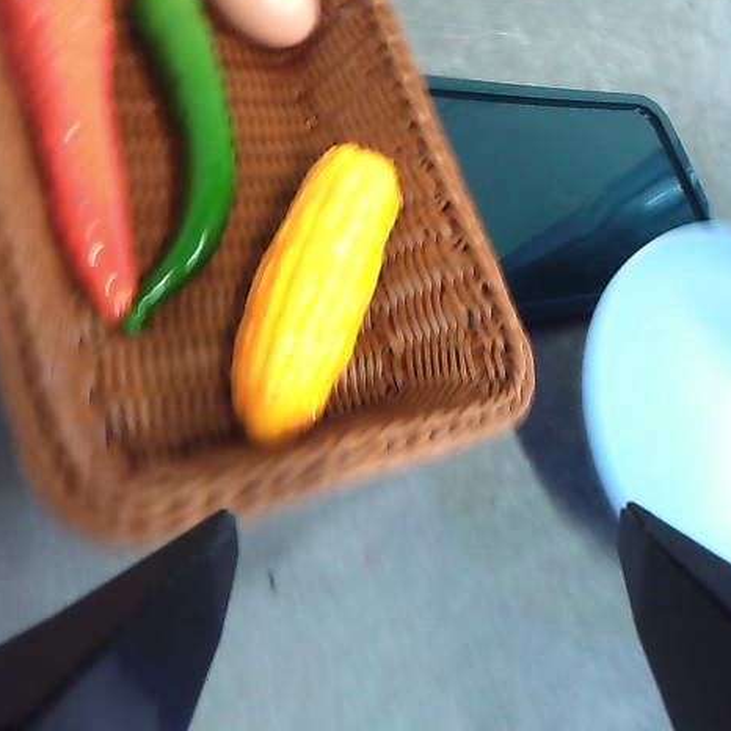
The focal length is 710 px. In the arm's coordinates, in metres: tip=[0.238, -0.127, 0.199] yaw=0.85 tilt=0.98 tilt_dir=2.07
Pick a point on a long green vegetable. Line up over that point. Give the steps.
Long green vegetable: at (173, 25)
Spot straight below the gripper: (208, 662)
Offset right in the picture ≈ -0.066 m
Offset up in the picture ≈ 0.244 m
Picture right, in the arm's axes = (cos(yaw), sin(yaw)) = (cos(0.85), sin(0.85)) = (0.660, 0.751)
Picture up, in the arm's axes = (-sin(yaw), cos(yaw)) = (-0.751, 0.660)
Move = offset right × picture right + offset up × picture up = -0.066 × (0.660, 0.751) + 0.244 × (-0.751, 0.660) = (-0.227, 0.111) m
New position = tip + move = (0.238, -0.127) + (-0.227, 0.111) = (0.011, -0.016) m
Distance to move = √((-0.227)² + 0.111²) = 0.253 m
Lined up before the move (within 0.02 m)? 0.253 ≥ 0.02, so no
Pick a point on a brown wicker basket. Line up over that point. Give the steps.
Brown wicker basket: at (130, 444)
Spot straight below the gripper: (208, 662)
Offset right in the picture ≈ -0.043 m
Offset up in the picture ≈ 0.070 m
Picture right, in the arm's axes = (cos(yaw), sin(yaw)) = (cos(0.85), sin(0.85)) = (0.660, 0.751)
Picture up, in the arm's axes = (-sin(yaw), cos(yaw)) = (-0.751, 0.660)
Move = offset right × picture right + offset up × picture up = -0.043 × (0.660, 0.751) + 0.070 × (-0.751, 0.660) = (-0.081, 0.014) m
New position = tip + move = (0.238, -0.127) + (-0.081, 0.014) = (0.157, -0.113) m
Distance to move = √((-0.081)² + 0.014²) = 0.082 m
Lined up before the move (within 0.02 m)? 0.082 ≥ 0.02, so no
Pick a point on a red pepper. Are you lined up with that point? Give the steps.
Red pepper: at (58, 21)
Spot straight below the gripper: (208, 662)
Offset right in the picture ≈ -0.104 m
Offset up in the picture ≈ 0.211 m
Picture right, in the arm's axes = (cos(yaw), sin(yaw)) = (cos(0.85), sin(0.85)) = (0.660, 0.751)
Picture up, in the arm's axes = (-sin(yaw), cos(yaw)) = (-0.751, 0.660)
Move = offset right × picture right + offset up × picture up = -0.104 × (0.660, 0.751) + 0.211 × (-0.751, 0.660) = (-0.227, 0.061) m
New position = tip + move = (0.238, -0.127) + (-0.227, 0.061) = (0.011, -0.066) m
Distance to move = √((-0.227)² + 0.061²) = 0.235 m
Lined up (within 0.02 m)? 0.235 ≥ 0.02, so no
